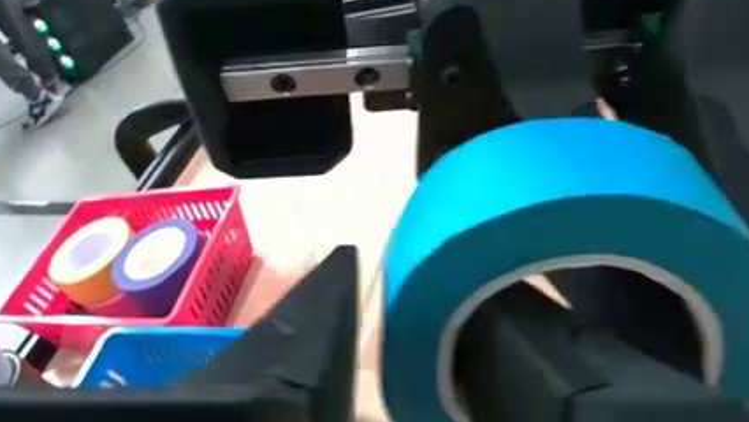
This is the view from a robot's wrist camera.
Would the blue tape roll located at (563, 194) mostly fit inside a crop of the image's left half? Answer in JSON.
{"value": "no"}
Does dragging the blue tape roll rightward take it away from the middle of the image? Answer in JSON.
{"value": "yes"}
